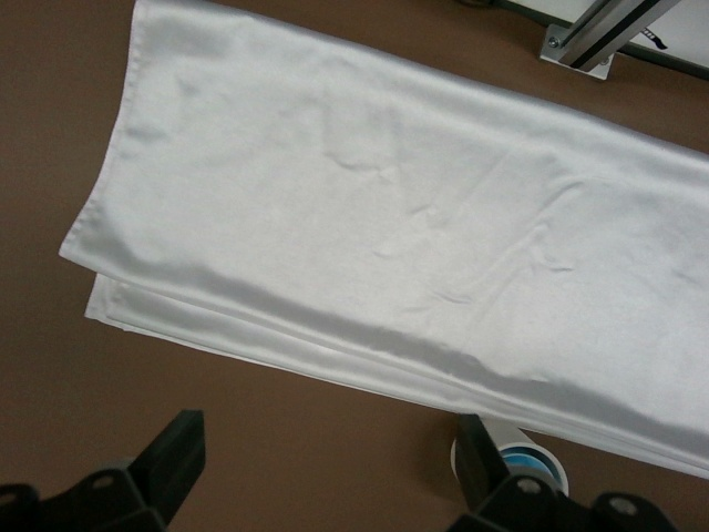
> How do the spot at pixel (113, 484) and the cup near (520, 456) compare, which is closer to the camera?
The spot at pixel (113, 484).
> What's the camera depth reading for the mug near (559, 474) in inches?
Roughly 15.6 inches.
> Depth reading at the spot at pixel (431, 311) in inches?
Roughly 18.5 inches.
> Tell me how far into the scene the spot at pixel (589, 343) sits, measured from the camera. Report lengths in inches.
Roughly 18.7 inches.
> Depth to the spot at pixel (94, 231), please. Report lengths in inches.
Roughly 17.8 inches.
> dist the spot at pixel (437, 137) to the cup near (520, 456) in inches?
Roughly 13.2 inches.
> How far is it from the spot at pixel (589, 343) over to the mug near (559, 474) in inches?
Roughly 6.0 inches.
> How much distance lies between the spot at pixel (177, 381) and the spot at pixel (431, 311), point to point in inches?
Roughly 11.3 inches.
